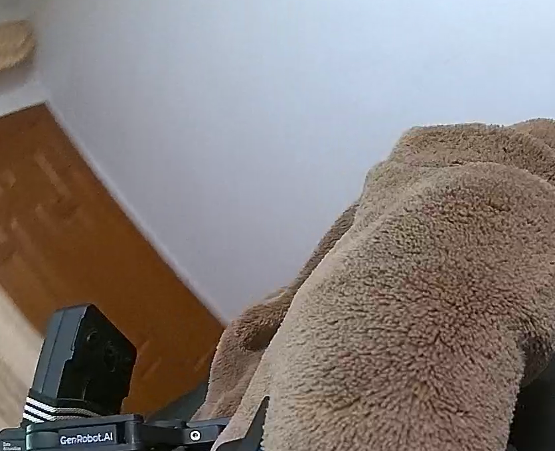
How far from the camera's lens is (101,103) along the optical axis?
169.9 centimetres

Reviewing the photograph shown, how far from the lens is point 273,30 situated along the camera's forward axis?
4.432ft

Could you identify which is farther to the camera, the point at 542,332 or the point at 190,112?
the point at 190,112

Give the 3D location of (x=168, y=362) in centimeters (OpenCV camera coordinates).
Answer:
(-48.0, 55.9, 163.0)

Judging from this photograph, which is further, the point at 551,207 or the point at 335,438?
the point at 551,207

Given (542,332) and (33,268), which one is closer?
(542,332)

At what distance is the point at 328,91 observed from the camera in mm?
1372

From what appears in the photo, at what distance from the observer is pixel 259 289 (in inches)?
70.01

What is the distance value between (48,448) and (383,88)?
4.508 feet

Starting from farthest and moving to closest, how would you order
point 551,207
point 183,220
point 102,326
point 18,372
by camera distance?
1. point 183,220
2. point 18,372
3. point 102,326
4. point 551,207

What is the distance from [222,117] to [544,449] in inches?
59.58

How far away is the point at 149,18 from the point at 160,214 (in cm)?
85.8

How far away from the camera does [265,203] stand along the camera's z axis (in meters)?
1.609

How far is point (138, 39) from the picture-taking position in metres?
1.523

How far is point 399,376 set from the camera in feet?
0.254

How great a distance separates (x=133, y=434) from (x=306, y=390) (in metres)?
0.116

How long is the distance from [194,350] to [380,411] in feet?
5.882

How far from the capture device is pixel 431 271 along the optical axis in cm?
9.2

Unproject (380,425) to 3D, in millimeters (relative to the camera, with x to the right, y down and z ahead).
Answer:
(19, 39, 72)

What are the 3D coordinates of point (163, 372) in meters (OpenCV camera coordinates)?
(-0.496, 0.585, 1.586)

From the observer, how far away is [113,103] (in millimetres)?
1679

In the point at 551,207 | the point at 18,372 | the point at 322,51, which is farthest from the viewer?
the point at 322,51

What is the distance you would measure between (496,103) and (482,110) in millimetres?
55
